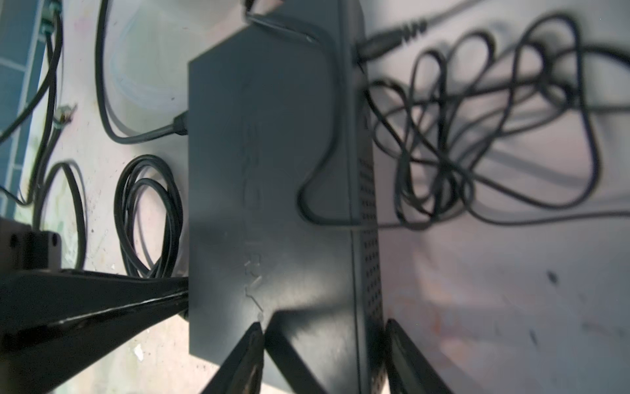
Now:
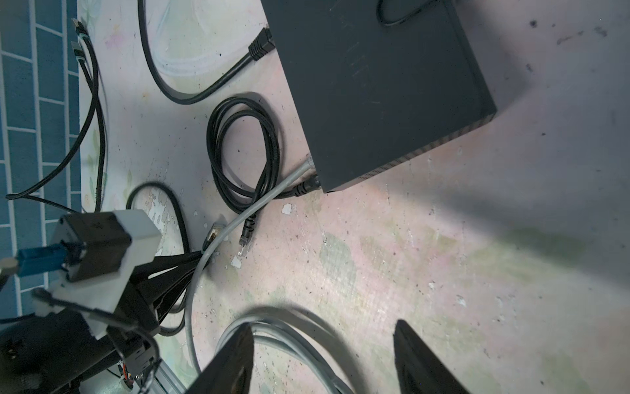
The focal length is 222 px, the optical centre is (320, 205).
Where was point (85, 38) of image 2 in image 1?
[56, 10]
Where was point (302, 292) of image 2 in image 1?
out of view
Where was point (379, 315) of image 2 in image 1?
out of view
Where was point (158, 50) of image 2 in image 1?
[117, 59]
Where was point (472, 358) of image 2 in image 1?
out of view
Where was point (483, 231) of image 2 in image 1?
out of view
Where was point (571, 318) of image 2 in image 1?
out of view
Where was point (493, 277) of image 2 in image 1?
out of view
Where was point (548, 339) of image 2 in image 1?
out of view
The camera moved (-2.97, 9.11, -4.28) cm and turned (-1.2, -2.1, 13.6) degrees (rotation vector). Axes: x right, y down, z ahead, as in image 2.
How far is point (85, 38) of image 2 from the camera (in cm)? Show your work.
In image 1: (56, 10)
Lens distortion: small, but non-square pixels can throw off triangulation
Depth by eye ≈ 39.5 cm
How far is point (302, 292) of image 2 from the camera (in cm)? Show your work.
In image 1: out of view, so can't triangulate
Depth by eye ≈ 20.3 cm
